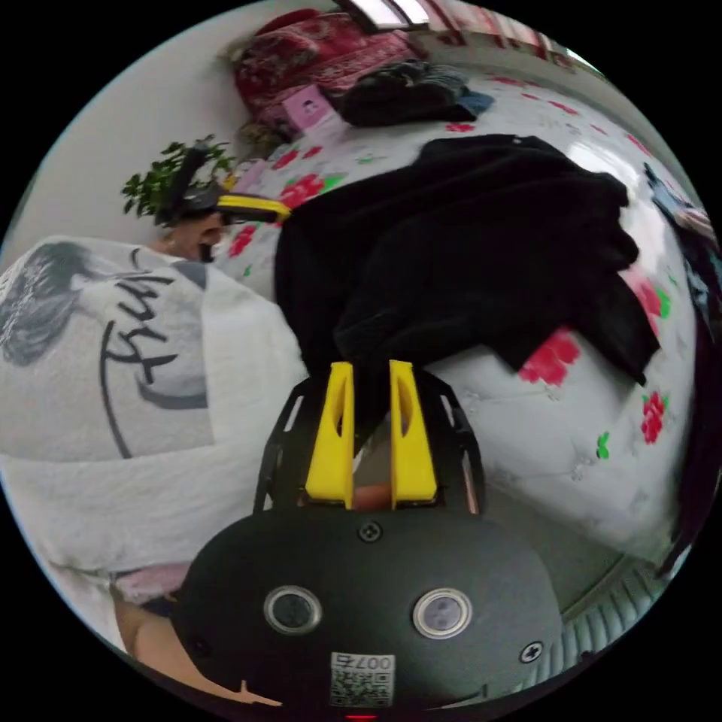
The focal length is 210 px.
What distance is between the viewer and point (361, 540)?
0.042 metres

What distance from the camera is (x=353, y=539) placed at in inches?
1.65

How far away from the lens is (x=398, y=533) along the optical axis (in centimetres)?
4.3

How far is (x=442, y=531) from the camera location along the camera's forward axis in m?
0.042

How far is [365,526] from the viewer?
0.147ft

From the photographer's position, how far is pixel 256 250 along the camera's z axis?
484 mm
